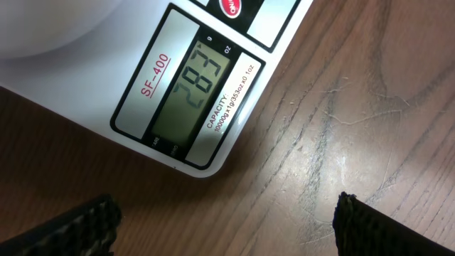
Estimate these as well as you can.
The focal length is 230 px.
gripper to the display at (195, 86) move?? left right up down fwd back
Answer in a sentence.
The hand-frame displacement from the fingertips to the display at (195, 86) is 1.7 cm left, 3.9 cm up and 4.8 cm forward.

